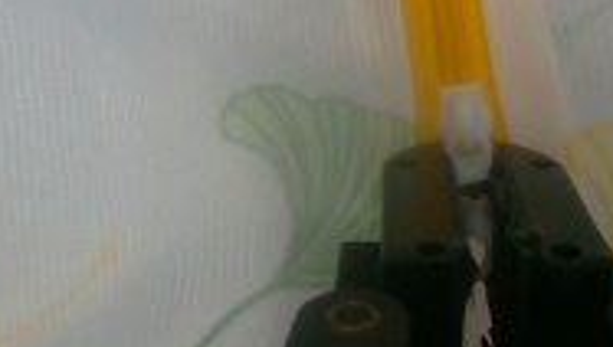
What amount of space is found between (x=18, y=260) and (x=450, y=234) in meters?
0.086

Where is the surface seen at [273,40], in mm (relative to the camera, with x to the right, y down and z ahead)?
(-5, -20, 110)

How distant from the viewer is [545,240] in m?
0.076

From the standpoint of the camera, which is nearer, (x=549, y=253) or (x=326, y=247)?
(x=549, y=253)

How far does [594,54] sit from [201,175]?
0.070 m

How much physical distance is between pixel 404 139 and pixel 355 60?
1.5 centimetres

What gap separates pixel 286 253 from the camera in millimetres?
115

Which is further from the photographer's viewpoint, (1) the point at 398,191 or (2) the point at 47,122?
(2) the point at 47,122

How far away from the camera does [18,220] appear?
5.25 inches

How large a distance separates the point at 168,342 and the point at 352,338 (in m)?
0.065

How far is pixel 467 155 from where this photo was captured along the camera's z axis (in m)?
0.106

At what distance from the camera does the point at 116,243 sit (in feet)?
0.439

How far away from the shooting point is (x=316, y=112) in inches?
4.41

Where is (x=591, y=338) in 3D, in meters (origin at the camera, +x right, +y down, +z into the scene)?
(0.031, 0.018, 0.074)

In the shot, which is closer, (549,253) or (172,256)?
(549,253)

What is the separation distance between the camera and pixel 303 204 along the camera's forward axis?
0.114 meters

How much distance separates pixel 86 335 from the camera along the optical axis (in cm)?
13.5

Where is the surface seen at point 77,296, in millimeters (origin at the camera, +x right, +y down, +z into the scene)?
(-41, 22, 135)

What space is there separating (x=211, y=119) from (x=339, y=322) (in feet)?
0.158

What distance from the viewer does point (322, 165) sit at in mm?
113
